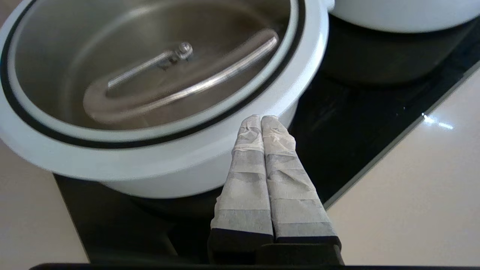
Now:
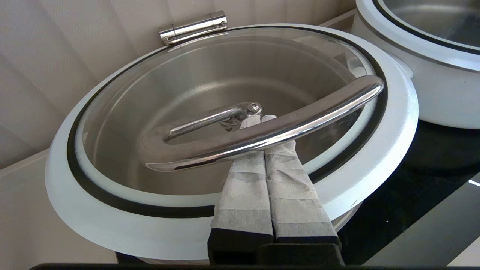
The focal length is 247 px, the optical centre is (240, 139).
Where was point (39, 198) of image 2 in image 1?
out of view
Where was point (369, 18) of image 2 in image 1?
out of view
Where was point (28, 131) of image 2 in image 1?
out of view
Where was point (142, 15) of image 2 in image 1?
out of view
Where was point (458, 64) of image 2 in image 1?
out of view
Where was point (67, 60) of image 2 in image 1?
out of view
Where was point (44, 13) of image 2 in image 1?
out of view
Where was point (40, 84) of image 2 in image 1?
out of view
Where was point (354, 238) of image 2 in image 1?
[301, 144]
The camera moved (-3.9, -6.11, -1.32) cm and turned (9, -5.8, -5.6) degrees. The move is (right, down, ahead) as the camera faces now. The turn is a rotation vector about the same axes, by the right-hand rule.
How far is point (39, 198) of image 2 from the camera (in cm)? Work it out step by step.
In image 1: out of view, so can't triangulate
Depth ~ 37.7 cm
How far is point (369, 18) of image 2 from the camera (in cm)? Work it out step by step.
In image 1: out of view, so can't triangulate
Depth ~ 37.4 cm
